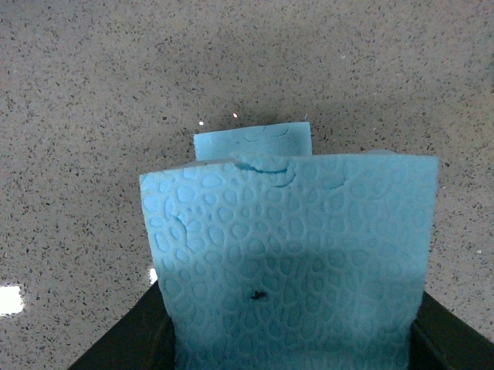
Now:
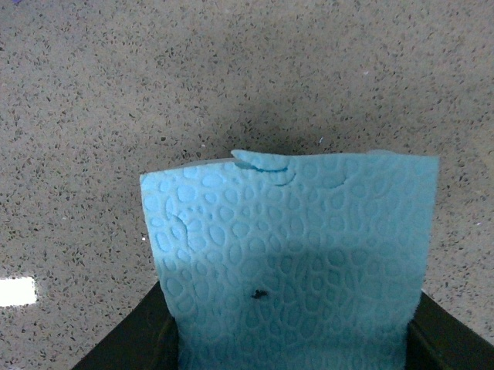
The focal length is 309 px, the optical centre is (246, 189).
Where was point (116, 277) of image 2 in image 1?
[123, 244]
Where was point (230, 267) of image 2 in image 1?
moved
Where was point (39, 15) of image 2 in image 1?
[48, 7]
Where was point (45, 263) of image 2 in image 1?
[58, 234]
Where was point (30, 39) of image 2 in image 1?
[39, 29]
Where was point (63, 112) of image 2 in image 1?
[72, 96]
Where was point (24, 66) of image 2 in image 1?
[34, 54]
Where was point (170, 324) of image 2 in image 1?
on the gripper
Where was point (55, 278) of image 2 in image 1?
[67, 248]
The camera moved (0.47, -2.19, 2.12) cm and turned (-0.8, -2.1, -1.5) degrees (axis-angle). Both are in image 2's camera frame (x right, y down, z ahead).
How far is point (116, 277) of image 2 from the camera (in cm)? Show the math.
Match in image 1: (123, 244)
Lens distortion: small
Without the rotation = (123, 244) rotated by (0.8, 2.1, 1.5) degrees = (135, 236)
Disparity in y = 236 − 277 = -41 px
Pixels from centre = 236 − 189 = 47 px
Depth = (focal length × move down − pixels from centre × move ahead) ÷ disparity = (309 × (-2.19) − 47 × 2.12) ÷ (-41) = (-676.71 − 99.64) ÷ (-41) = -776.35 ÷ (-41) = 18.9 cm
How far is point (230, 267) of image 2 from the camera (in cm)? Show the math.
Match in image 1: it moved, so can't triangulate
Depth ≈ 6.5 cm
